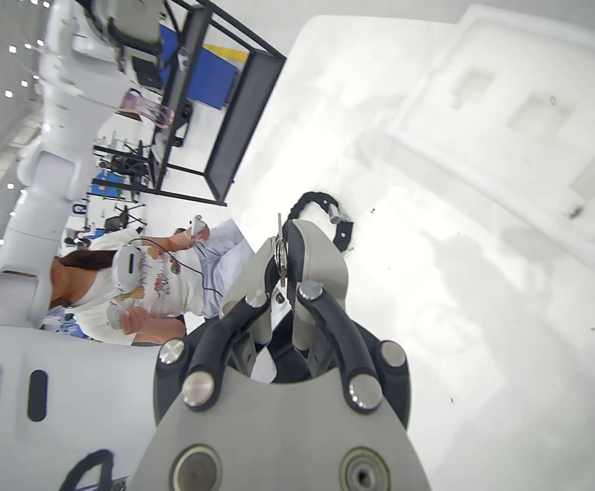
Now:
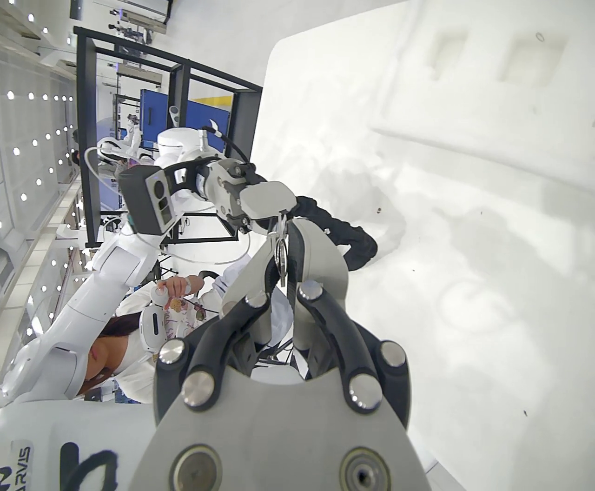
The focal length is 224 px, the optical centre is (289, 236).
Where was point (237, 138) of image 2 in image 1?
[242, 100]
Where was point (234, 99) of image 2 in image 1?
[248, 58]
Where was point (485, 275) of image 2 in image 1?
[448, 285]
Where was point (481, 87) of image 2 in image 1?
[491, 128]
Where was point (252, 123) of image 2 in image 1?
[262, 89]
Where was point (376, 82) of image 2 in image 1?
[401, 91]
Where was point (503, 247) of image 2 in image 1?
[469, 265]
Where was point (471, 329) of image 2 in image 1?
[425, 326]
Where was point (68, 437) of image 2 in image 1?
[37, 365]
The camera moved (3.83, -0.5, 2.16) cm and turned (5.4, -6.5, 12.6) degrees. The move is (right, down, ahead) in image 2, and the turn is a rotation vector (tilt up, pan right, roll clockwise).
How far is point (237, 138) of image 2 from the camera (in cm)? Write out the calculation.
In image 1: (242, 100)
Lens distortion: small
With the camera's turn undone = (242, 100) rotated by (-5.4, 6.5, -12.6) degrees = (245, 140)
Shift in x = 245 - 237 = 8 px, too small to triangulate
Depth by eye ~ 126.4 cm
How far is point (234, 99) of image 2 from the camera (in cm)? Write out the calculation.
In image 1: (248, 58)
Lens distortion: too large to triangulate
Depth by eye ~ 126.9 cm
